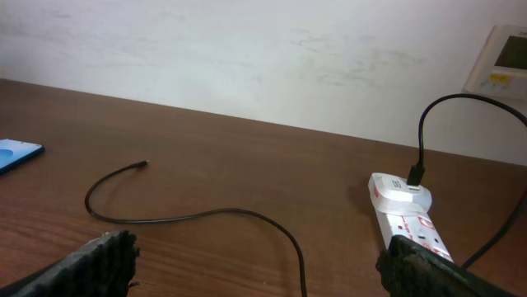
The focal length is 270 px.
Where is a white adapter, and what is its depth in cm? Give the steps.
Pixel: (401, 201)
Opposite edges: (380, 227), (426, 213)
Size in the image = sqrt((426 - 380)^2 + (227 - 213)^2) = 48 px
True size: about 6.2 cm
Depth = focal length * true size / size in the image = 270 * 6.2 / 48 = 34.9 cm
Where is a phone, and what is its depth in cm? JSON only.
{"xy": [19, 152], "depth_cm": 40.5}
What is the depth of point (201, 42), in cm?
56.8
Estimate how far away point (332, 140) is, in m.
0.58
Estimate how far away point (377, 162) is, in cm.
52.0
